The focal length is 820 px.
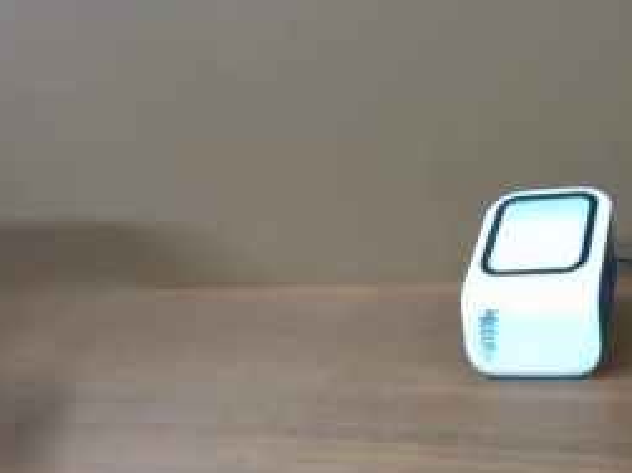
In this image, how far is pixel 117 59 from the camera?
2.552 feet

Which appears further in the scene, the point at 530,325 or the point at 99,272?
the point at 99,272

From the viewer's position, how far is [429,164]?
2.177ft

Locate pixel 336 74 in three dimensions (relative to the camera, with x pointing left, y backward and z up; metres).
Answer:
(-0.020, -0.675, 0.128)

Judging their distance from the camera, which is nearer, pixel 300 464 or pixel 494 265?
pixel 300 464

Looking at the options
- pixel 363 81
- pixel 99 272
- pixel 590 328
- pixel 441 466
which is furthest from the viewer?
pixel 99 272

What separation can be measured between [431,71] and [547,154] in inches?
4.29

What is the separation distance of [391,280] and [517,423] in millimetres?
273

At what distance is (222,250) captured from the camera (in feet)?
2.635

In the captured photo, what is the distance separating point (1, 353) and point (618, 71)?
22.93 inches

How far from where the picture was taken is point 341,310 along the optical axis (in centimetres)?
69.0

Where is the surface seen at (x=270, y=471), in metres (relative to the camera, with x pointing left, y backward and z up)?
(0.025, -0.486, -0.139)

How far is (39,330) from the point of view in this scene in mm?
825

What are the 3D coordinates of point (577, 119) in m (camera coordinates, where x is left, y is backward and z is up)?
(-0.193, -0.588, 0.088)

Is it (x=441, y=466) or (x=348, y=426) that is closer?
(x=441, y=466)

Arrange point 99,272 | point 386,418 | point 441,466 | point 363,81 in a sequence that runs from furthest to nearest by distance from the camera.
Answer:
point 99,272 → point 363,81 → point 386,418 → point 441,466

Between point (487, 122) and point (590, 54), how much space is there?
95mm

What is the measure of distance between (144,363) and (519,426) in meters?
0.340

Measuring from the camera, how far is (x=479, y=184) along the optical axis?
0.647m

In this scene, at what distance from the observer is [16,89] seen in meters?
0.850

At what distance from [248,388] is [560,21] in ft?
1.123

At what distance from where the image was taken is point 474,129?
632 millimetres

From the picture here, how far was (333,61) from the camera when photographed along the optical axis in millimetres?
672
